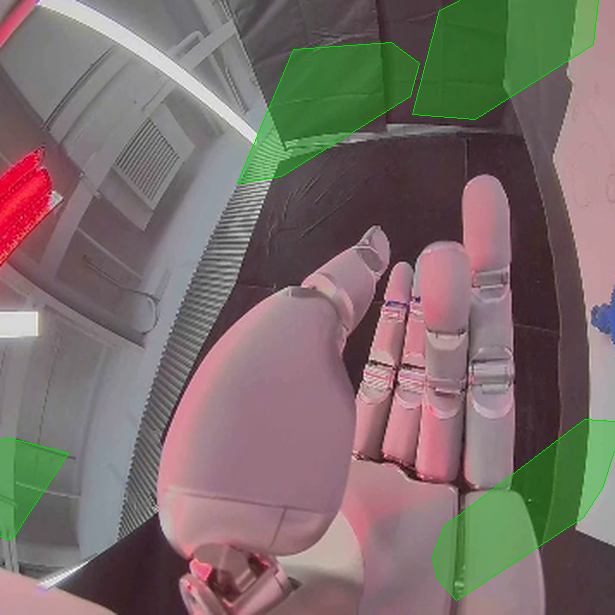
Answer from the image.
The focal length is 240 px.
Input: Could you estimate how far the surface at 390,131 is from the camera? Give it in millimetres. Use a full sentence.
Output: Seen from the camera, the surface at 390,131 lies at a depth of 1119 millimetres.
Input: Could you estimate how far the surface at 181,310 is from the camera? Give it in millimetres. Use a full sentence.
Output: Seen from the camera, the surface at 181,310 lies at a depth of 1330 millimetres.
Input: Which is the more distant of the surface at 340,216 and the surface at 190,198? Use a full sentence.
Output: Between the surface at 340,216 and the surface at 190,198, the object deeper in the scene is the surface at 190,198.
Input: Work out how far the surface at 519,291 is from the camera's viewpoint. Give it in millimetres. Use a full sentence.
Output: From the lens, the surface at 519,291 is about 578 millimetres away.
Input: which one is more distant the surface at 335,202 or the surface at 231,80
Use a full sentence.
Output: Of the surface at 335,202 and the surface at 231,80, the more distant from the viewpoint is the surface at 231,80.
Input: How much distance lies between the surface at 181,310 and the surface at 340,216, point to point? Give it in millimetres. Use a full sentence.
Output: The segment joining the surface at 181,310 and the surface at 340,216 has a length of 1022 millimetres.
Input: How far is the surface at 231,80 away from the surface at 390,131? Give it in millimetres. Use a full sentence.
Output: Between the surface at 231,80 and the surface at 390,131, the distance is 2054 millimetres.
